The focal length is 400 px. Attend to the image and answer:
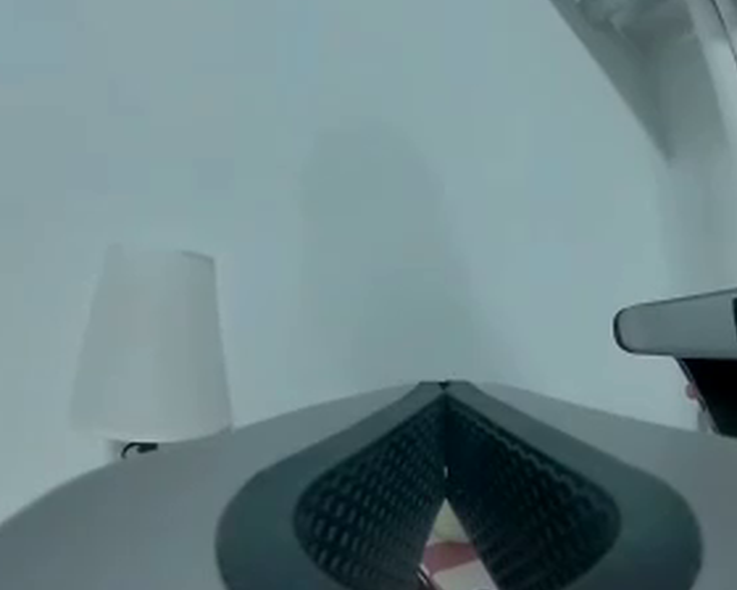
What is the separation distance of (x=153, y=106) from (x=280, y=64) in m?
0.20

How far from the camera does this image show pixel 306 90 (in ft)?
1.91

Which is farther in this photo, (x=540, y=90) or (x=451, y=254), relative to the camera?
(x=540, y=90)

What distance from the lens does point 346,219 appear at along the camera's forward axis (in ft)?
1.98

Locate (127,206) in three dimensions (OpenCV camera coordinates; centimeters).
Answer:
(-32.1, -10.2, 49.3)

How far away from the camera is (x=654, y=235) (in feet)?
2.95

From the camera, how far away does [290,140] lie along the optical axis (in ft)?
1.88

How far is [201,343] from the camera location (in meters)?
0.40

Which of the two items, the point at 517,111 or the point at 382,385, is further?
the point at 517,111

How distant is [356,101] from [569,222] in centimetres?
51.7

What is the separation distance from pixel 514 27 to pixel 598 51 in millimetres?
351

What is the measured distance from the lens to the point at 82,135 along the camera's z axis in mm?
467

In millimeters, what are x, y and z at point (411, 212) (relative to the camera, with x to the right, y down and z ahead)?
(70, -135, 642)

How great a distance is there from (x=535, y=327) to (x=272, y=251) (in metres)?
0.49

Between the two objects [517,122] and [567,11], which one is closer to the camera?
[517,122]

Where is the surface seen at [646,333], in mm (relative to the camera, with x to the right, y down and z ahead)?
(128, 24, 162)

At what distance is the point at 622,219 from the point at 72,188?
1091mm

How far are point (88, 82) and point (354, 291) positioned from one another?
0.49 meters

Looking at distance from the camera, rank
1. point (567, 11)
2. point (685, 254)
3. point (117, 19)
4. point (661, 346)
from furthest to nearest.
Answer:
point (685, 254) → point (567, 11) → point (117, 19) → point (661, 346)

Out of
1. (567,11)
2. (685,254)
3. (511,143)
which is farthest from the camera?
(685,254)

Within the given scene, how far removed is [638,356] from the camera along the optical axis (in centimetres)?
84.4

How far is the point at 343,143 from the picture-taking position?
0.60 m

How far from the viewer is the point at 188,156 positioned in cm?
52.1
